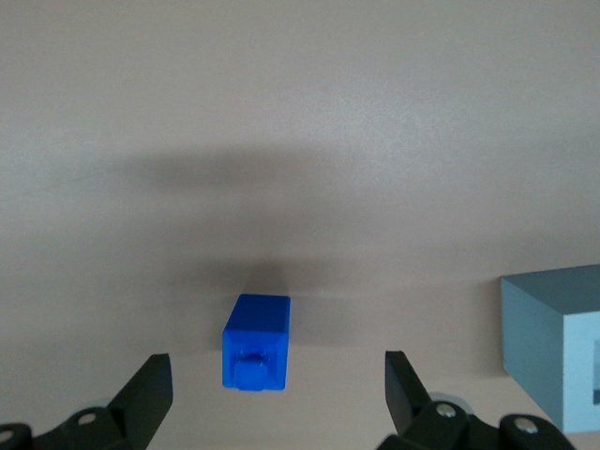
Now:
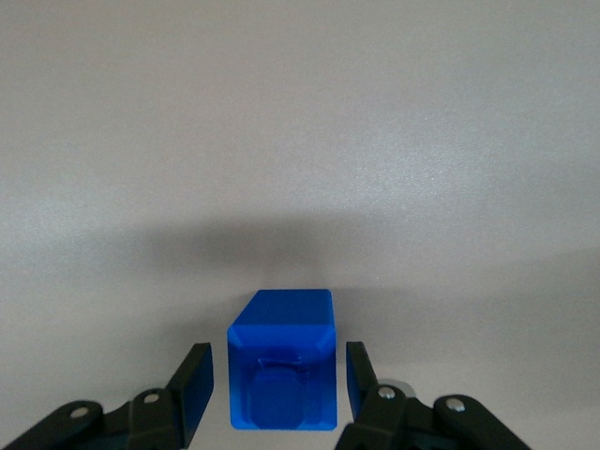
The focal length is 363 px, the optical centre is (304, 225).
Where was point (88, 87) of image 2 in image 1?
[118, 142]
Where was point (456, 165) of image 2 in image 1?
[382, 219]
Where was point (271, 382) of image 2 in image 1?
[247, 365]
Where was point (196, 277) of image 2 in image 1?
[197, 282]
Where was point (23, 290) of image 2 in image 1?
[71, 284]
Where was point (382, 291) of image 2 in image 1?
[326, 299]
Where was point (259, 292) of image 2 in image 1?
[241, 296]
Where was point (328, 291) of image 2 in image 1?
[289, 298]
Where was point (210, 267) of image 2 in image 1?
[207, 277]
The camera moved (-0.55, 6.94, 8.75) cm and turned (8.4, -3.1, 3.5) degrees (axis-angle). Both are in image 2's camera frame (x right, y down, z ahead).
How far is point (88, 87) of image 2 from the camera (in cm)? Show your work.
Match in image 1: (118, 142)
Lens distortion: small
Corrected for the turn = (118, 142) rotated by (-8.4, 3.1, -3.5) degrees = (143, 208)
Parallax in y = 208 − 87 = 121 px
Pixels from centre = 208 − 225 = -17 px
Depth = (focal length × move down − pixels from centre × move ahead) ÷ parallax = (363 × 6.94 − (-17) × 8.75) ÷ 121 = (2519.22 − (-148.75)) ÷ 121 = 2667.97 ÷ 121 = 22.0 cm
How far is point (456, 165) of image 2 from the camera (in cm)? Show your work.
Match in image 1: (382, 219)
Lens distortion: small
Corrected for the turn = (382, 219) rotated by (-8.4, 3.1, -3.5) degrees = (405, 267)
Parallax in y = 267 − 165 = 102 px
Pixels from centre = 267 − 225 = 42 px
Depth = (focal length × move down − pixels from centre × move ahead) ÷ parallax = (363 × 6.94 − 42 × 8.75) ÷ 102 = (2519.22 − 367.5) ÷ 102 = 2151.72 ÷ 102 = 21.1 cm
